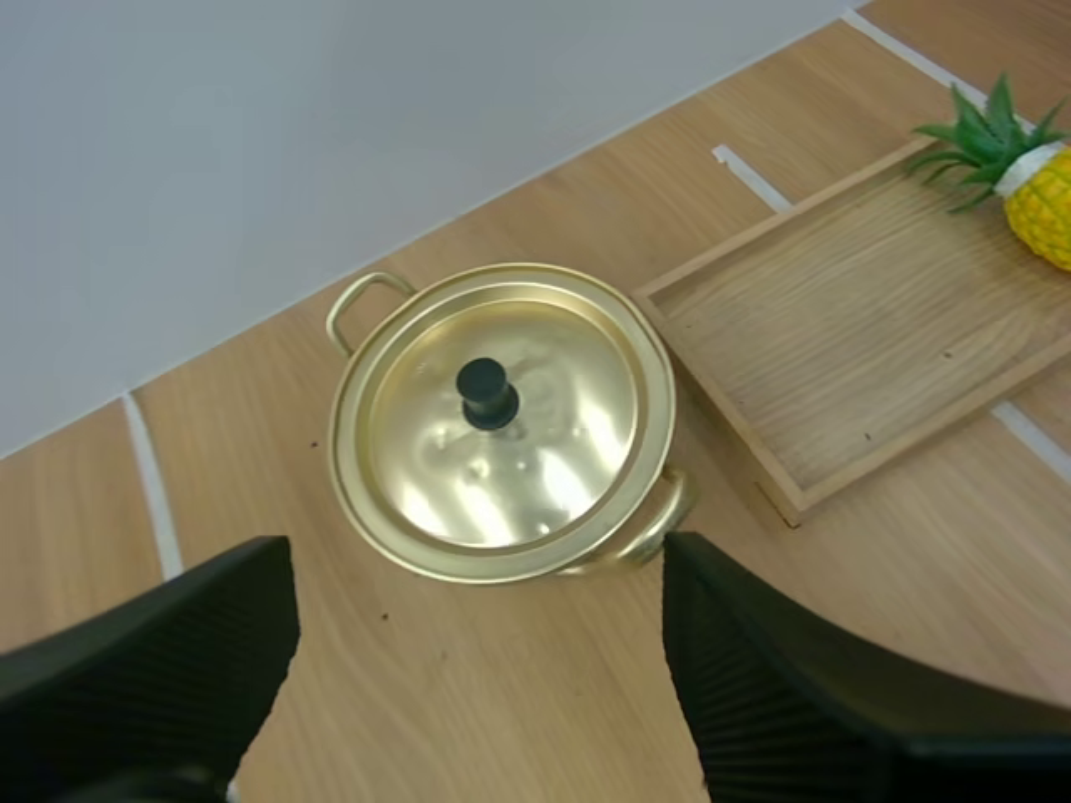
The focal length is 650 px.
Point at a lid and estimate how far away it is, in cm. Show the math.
Pixel: (544, 460)
Edges: (330, 436), (676, 410)
Size in pixels = sqrt((676 - 330)**2 + (436 - 410)**2) = 347 px
Real size ~ 16.7 cm
Distance from the camera = focal length * real size / size in pixels = 650 * 16.7 / 347 = 31.3 cm
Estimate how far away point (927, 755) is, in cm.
4.8
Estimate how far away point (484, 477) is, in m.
0.297
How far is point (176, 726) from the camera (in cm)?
8.0
